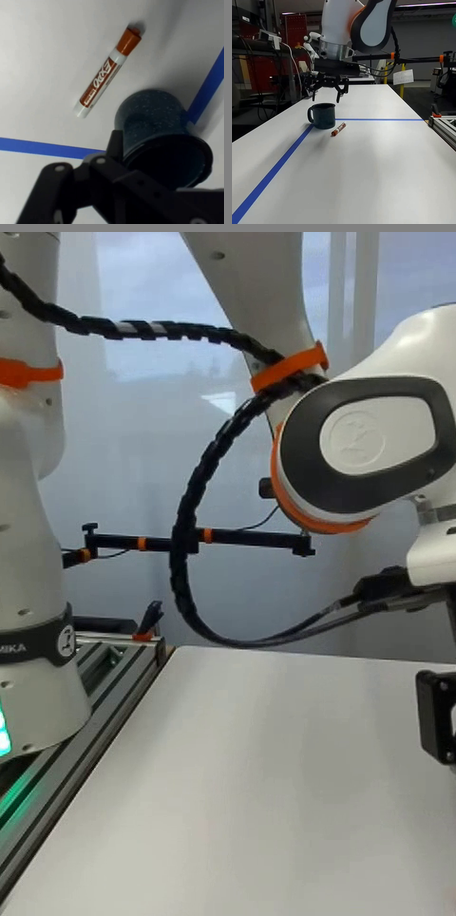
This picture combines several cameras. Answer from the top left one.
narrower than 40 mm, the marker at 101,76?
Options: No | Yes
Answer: Yes
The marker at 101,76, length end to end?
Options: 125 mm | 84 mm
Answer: 125 mm
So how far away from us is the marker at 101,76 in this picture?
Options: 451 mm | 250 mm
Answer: 250 mm
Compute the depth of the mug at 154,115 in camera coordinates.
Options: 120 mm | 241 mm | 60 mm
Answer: 241 mm
